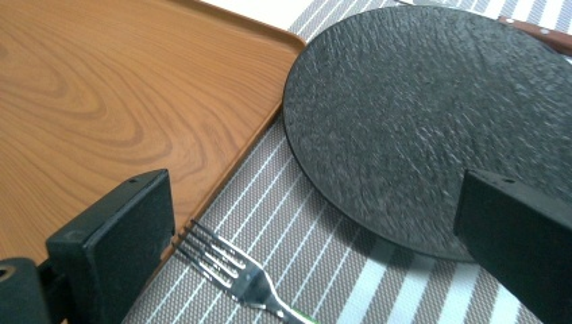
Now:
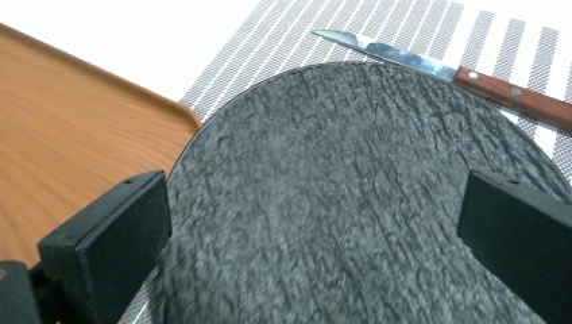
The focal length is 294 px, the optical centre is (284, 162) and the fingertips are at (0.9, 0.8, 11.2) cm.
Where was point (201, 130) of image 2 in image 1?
[305, 50]
